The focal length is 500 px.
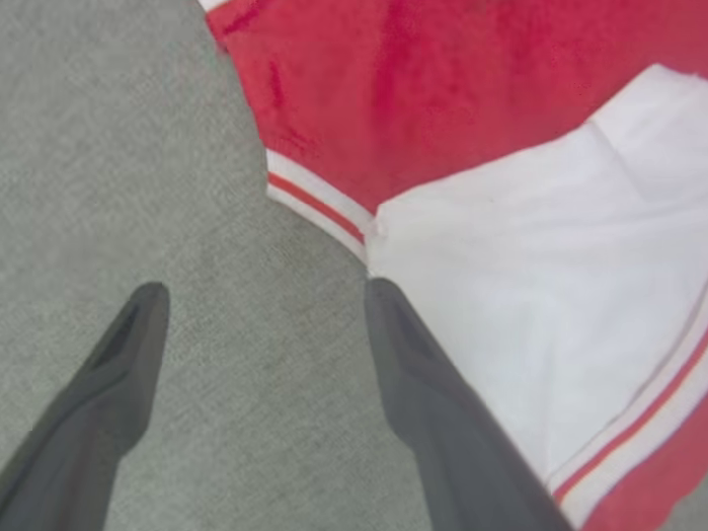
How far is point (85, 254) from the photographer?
0.186 metres

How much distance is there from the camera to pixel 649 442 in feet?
0.610

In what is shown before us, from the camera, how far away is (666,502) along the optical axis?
190 millimetres

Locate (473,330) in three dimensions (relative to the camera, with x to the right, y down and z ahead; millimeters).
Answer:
(42, 23, 180)

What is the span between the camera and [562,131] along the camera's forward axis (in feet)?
0.599

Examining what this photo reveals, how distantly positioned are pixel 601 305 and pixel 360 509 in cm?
11.5

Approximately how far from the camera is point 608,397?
18.5cm

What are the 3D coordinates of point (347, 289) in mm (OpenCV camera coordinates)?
(-2, 9, 188)

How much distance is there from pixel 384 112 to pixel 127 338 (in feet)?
0.411

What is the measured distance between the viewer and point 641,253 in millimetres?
181

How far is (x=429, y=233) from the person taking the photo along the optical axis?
0.177 meters

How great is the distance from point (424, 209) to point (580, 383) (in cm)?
8.3

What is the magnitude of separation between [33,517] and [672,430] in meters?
0.199

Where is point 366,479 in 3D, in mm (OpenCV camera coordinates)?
(5, 82, 191)

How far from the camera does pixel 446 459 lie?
7.2 cm

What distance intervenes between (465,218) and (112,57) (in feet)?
0.499

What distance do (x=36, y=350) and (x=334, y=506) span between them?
0.441 feet

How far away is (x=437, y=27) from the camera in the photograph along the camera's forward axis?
0.595 feet
